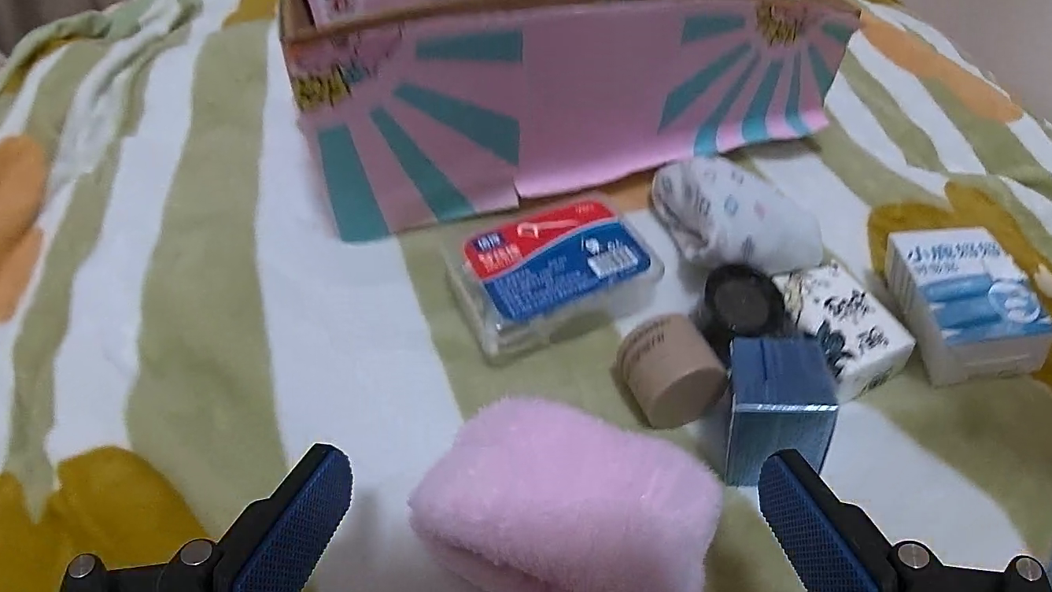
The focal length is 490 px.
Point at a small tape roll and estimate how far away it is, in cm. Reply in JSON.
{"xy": [672, 373], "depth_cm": 15.8}
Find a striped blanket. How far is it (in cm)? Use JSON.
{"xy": [152, 316], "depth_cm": 16.9}
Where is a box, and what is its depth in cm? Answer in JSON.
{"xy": [864, 341], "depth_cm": 16.4}
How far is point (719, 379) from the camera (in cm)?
16.2
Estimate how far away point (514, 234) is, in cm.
19.1
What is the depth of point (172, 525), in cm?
11.5
